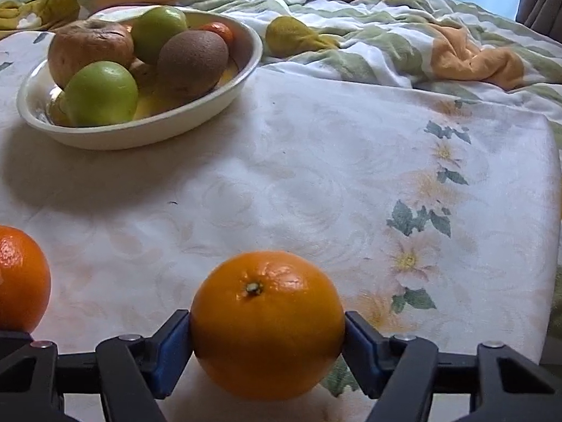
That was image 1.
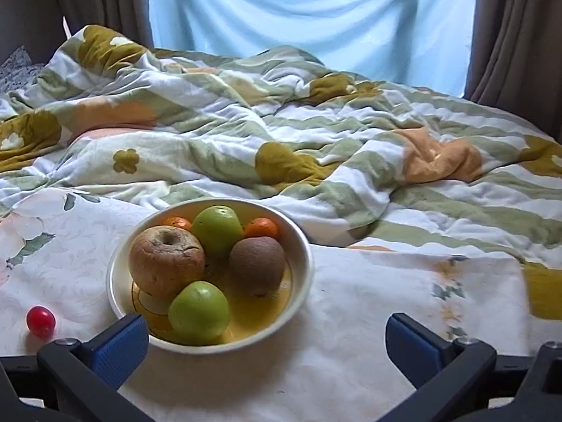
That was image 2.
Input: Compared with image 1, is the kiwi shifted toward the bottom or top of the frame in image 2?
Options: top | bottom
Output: bottom
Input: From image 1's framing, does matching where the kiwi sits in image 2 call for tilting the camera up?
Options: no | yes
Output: yes
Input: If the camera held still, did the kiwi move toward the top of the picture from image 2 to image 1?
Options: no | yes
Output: yes
